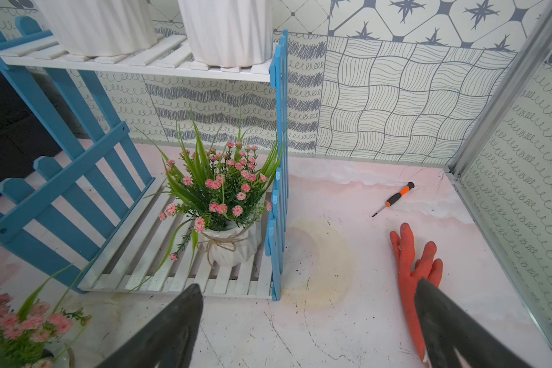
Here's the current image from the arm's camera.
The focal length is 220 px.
The blue-framed white slatted rack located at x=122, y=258 left of the gripper? (Y/N)
Y

the orange glove less than 770 mm from the end effector fingertips
(Y/N)
Y

Robot self-check: advance 300 mm in gripper direction; still short of the blue-framed white slatted rack? (Y/N)
N

